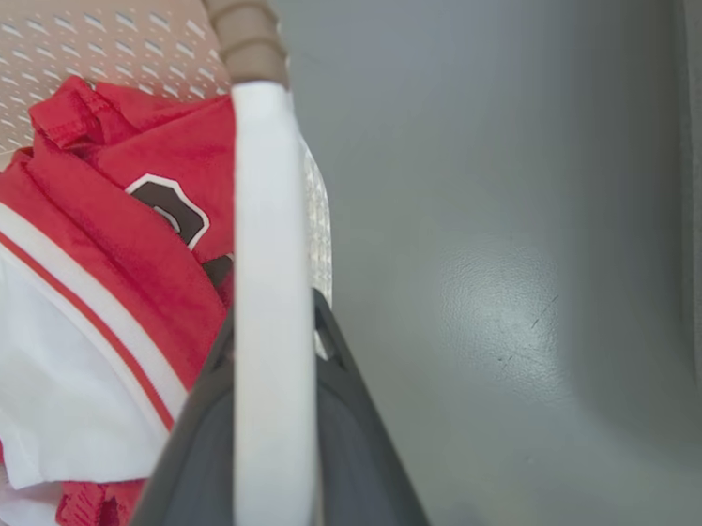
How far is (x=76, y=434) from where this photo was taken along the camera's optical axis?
0.142 meters

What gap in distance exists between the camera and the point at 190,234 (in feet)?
0.539

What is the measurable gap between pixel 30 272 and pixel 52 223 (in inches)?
0.74

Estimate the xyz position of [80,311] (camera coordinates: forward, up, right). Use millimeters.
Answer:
(136, -16, -87)

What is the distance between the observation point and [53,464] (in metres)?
0.149

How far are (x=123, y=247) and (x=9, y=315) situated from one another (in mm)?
46

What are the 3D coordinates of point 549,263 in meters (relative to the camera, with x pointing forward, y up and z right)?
(0.227, 0.000, 0.088)

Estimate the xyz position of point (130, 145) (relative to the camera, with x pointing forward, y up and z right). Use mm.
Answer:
(157, 43, -80)

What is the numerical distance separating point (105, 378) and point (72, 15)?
0.123 metres

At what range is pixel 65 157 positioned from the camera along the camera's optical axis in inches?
6.07

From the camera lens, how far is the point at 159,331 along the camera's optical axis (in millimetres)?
143

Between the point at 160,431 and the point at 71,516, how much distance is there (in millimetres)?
55

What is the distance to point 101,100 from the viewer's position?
15.8 cm

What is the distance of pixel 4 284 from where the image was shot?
13.9 centimetres

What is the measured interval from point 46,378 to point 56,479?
42 millimetres

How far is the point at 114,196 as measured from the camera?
0.501 ft

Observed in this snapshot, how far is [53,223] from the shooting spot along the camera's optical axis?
14.4cm

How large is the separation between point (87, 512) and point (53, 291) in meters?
0.080
